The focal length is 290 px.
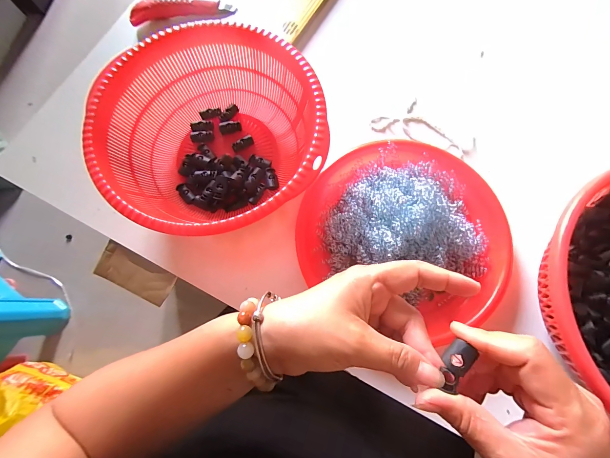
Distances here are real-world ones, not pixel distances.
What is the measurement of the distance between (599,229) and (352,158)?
25.0cm

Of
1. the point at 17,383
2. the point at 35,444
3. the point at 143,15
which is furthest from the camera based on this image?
the point at 17,383

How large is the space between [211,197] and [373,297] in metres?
0.225

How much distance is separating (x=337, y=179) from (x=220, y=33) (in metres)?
0.205

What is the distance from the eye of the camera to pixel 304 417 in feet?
0.999

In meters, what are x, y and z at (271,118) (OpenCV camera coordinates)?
(-0.044, -0.143, 0.378)

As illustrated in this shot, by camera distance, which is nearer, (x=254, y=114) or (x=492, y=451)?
(x=492, y=451)

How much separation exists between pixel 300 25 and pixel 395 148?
0.771 ft

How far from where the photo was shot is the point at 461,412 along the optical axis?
166 millimetres

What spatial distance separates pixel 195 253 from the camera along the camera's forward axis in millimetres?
340

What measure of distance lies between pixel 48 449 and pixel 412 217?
0.334 meters

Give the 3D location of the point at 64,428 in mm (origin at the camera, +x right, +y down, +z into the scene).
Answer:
(-167, 138, 201)

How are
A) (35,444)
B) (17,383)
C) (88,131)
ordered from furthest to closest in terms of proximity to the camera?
(17,383) → (88,131) → (35,444)

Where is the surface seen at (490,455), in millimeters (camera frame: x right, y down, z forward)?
(102, 125, 160)

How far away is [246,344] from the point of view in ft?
0.598

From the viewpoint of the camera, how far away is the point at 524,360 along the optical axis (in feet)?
0.517

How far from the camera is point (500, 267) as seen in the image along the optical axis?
30.9 cm

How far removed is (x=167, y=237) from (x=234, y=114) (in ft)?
0.579

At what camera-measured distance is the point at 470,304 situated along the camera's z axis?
1.007 feet

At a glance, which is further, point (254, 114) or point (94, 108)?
point (254, 114)

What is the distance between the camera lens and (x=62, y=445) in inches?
7.50

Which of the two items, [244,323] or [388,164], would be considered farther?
[388,164]

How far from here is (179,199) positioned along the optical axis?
34.4 centimetres
